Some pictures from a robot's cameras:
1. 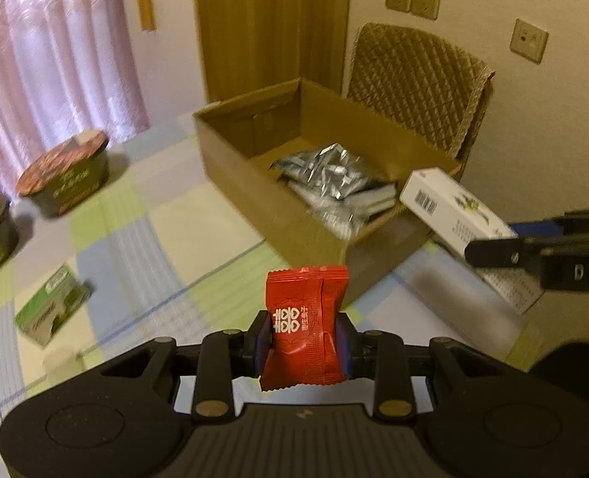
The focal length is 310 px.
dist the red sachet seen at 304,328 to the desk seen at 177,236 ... 36 centimeters
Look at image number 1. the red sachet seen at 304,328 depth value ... 14 centimeters
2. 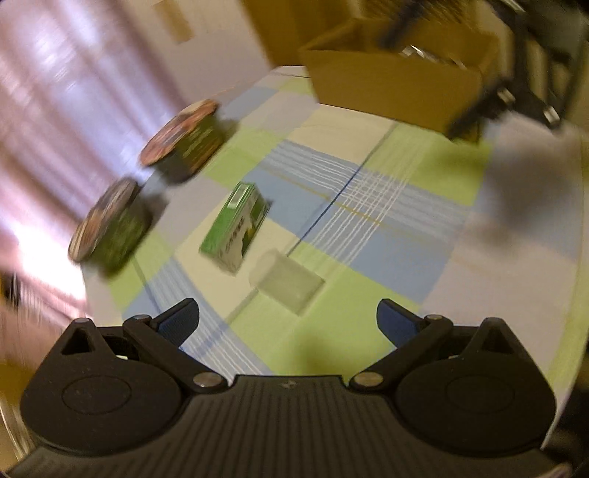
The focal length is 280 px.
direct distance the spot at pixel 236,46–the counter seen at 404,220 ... 78 centimeters
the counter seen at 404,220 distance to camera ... 32 centimeters
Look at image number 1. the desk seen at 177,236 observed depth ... 45 centimeters
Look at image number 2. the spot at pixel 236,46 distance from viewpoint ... 73 centimeters
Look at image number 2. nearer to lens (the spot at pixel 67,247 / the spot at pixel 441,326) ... the spot at pixel 441,326
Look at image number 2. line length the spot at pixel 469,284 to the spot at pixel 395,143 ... 25 centimeters
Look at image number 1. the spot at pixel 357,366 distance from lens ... 10 centimeters
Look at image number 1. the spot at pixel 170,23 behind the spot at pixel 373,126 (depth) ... 23 centimeters
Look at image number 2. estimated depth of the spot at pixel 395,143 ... 40 centimeters
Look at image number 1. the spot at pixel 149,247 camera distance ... 43 centimeters
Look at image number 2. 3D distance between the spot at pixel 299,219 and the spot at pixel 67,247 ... 139 centimeters
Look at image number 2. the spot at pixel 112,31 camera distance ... 85 centimeters
